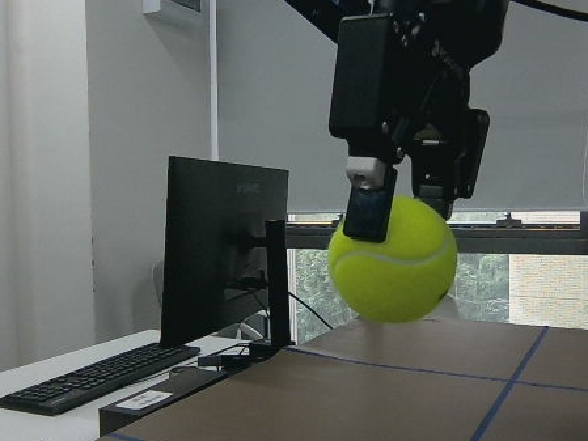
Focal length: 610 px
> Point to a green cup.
Green cup not visible
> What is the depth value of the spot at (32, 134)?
2.41 m
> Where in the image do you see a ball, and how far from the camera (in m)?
(392, 258), 0.30 m
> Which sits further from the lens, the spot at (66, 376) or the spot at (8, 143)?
The spot at (8, 143)
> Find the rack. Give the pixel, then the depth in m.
Not found
